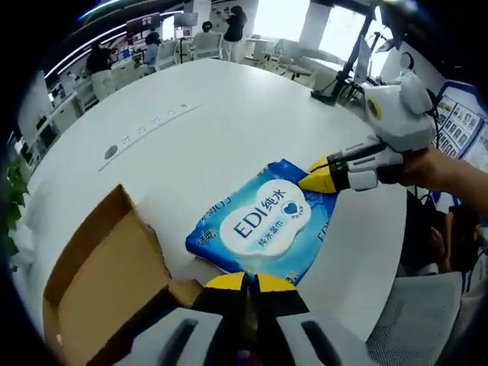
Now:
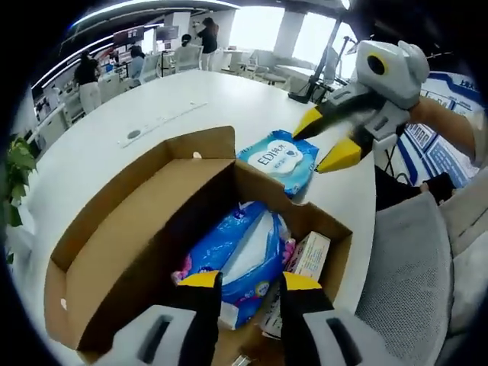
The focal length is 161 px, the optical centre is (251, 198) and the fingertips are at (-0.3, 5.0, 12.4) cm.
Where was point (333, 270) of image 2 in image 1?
out of view
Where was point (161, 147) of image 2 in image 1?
[110, 199]
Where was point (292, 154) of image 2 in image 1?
[293, 211]
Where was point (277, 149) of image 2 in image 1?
[271, 202]
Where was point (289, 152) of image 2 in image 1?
[289, 206]
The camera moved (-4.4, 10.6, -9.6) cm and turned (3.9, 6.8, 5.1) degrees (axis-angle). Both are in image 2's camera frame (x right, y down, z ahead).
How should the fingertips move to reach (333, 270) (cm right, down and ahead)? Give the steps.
In image 1: out of view, so can't triangulate
Estimated depth ≈ 13.5 cm
Right of the camera ≈ 8.3 cm
Down from the camera ≈ 7.2 cm
Offset = (right, down, depth) − fingertips = (8.3, 7.2, 13.5) − (-0.3, 5.0, 12.4) = (8.6, 2.2, 1.1) cm
If I closed now, would that point be between the fingertips? no
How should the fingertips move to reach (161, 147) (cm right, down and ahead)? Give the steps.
In image 1: (110, 199)
Lens distortion: too large to triangulate
Estimated depth ≈ 23.3 cm
Right of the camera ≈ -15.4 cm
Down from the camera ≈ -8.7 cm
Offset = (right, down, depth) − fingertips = (-15.4, -8.7, 23.3) − (-0.3, 5.0, 12.4) = (-15.1, -13.7, 10.9) cm
If I closed now, would that point be between the fingertips? no
